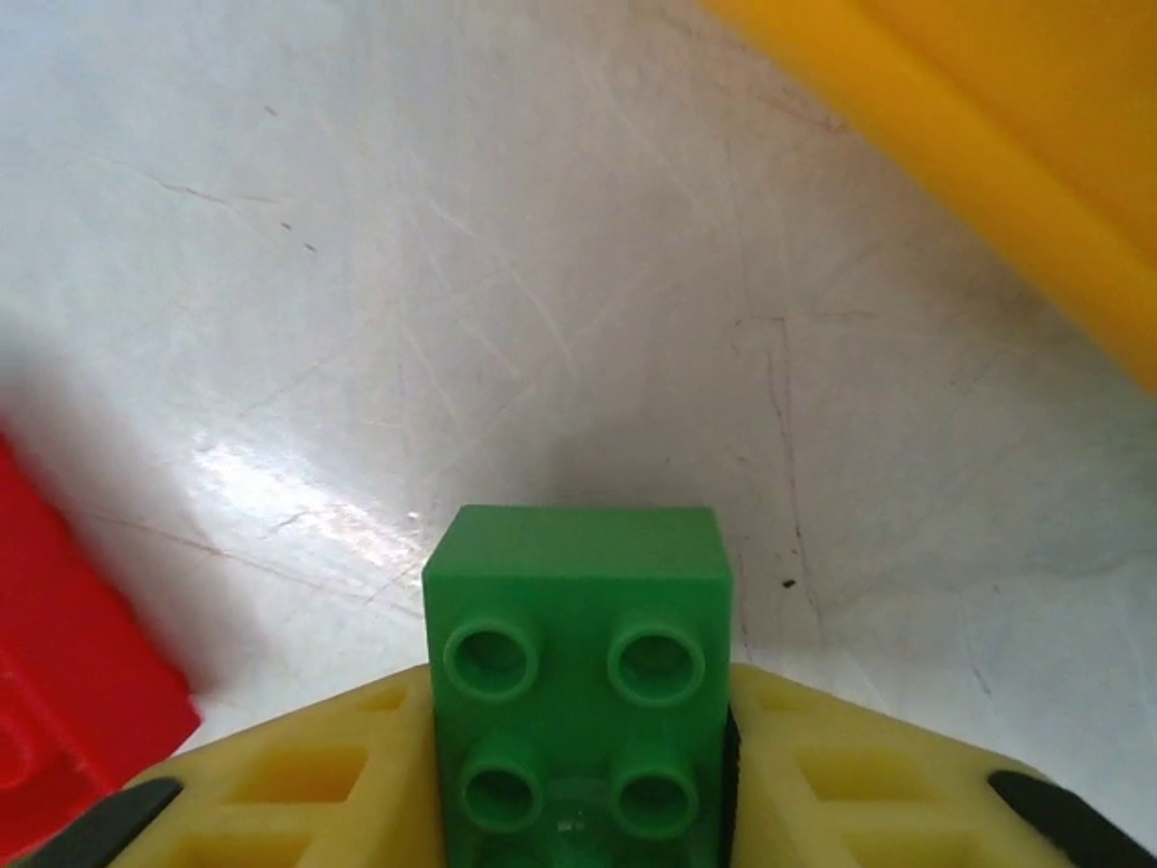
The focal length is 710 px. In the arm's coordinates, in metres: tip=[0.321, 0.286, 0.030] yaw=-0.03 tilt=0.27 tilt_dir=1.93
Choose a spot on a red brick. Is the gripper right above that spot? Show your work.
Red brick: at (71, 651)
Where the gripper would land: (581, 704)
Gap right in the picture ~ -0.075 m
Gap up in the picture ~ 0.003 m
Picture right, in the arm's axes = (cos(yaw), sin(yaw)) = (cos(-0.03), sin(-0.03)) = (1.000, -0.030)
Picture up, in the arm's axes = (-sin(yaw), cos(yaw)) = (0.030, 1.000)
Move = gap right * picture right + gap up * picture up = -0.075 * (1.000, -0.030) + 0.003 * (0.030, 1.000) = (-0.075, 0.005) m
Goal = tip + move = (0.321, 0.286) + (-0.075, 0.005) = (0.246, 0.291) m
Length of the move = sqrt((-0.075)**2 + 0.005**2) = 0.075 m
Lined up (within 0.02 m)? 0.075 >= 0.02, so no
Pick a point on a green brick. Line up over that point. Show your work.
Green brick: at (579, 633)
Where the gripper would land: (581, 704)
Gap right in the picture ~ 0.001 m
Gap up in the picture ~ 0.019 m
Picture right, in the arm's axes = (cos(yaw), sin(yaw)) = (cos(-0.03), sin(-0.03)) = (1.000, -0.030)
Picture up, in the arm's axes = (-sin(yaw), cos(yaw)) = (0.030, 1.000)
Move = gap right * picture right + gap up * picture up = 0.001 * (1.000, -0.030) + 0.019 * (0.030, 1.000) = (0.002, 0.019) m
Goal = tip + move = (0.321, 0.286) + (0.002, 0.019) = (0.323, 0.305) m
Length of the move = sqrt(0.002**2 + 0.019**2) = 0.019 m
Lined up already (within 0.02 m)? 0.019 < 0.02, so yes
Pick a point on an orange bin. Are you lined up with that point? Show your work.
Orange bin: at (975, 165)
Where the gripper would land: (581, 704)
Gap right in the picture ~ 0.034 m
Gap up in the picture ~ 0.062 m
Picture right, in the arm's axes = (cos(yaw), sin(yaw)) = (cos(-0.03), sin(-0.03)) = (1.000, -0.030)
Picture up, in the arm's axes = (-sin(yaw), cos(yaw)) = (0.030, 1.000)
Move = gap right * picture right + gap up * picture up = 0.034 * (1.000, -0.030) + 0.062 * (0.030, 1.000) = (0.036, 0.061) m
Goal = tip + move = (0.321, 0.286) + (0.036, 0.061) = (0.357, 0.347) m
Length of the move = sqrt(0.036**2 + 0.061**2) = 0.071 m
Lined up (within 0.02 m)? 0.071 >= 0.02, so no
